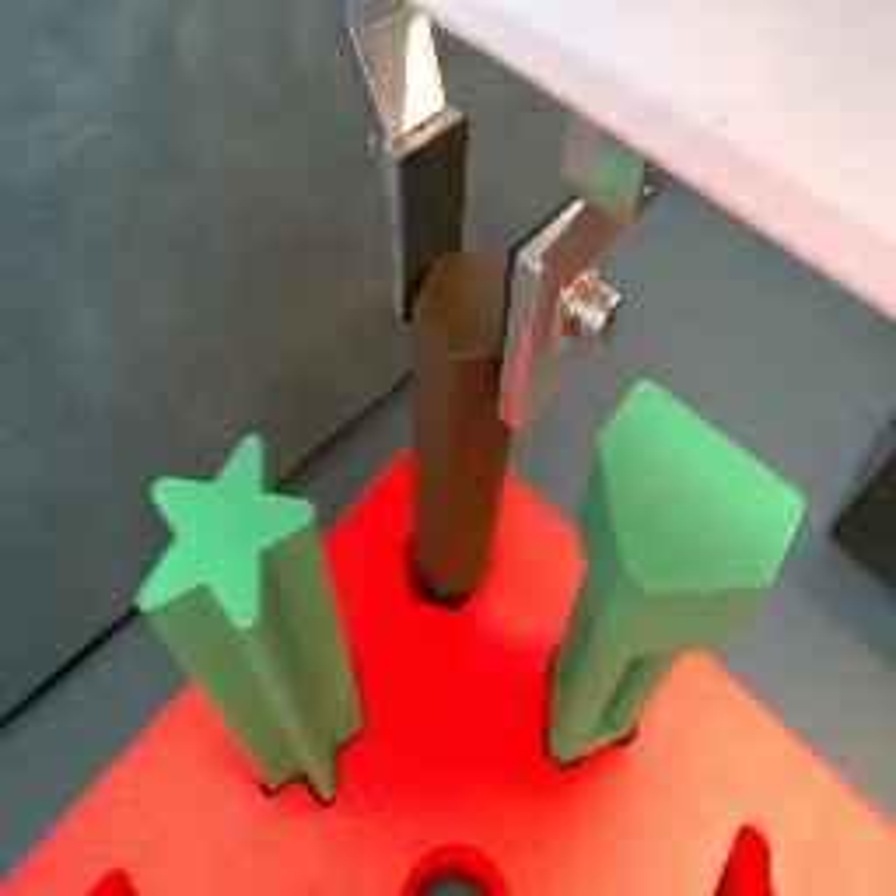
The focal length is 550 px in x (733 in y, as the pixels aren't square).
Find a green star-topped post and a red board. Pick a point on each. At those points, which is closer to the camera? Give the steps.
Green star-topped post: pixel (239, 596), depth ≈ 10.5 cm
Red board: pixel (449, 768), depth ≈ 18.6 cm
Compare the depths: 10.5 < 18.6
Closer: green star-topped post
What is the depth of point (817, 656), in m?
0.257
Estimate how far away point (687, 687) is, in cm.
19.8
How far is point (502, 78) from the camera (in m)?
0.355
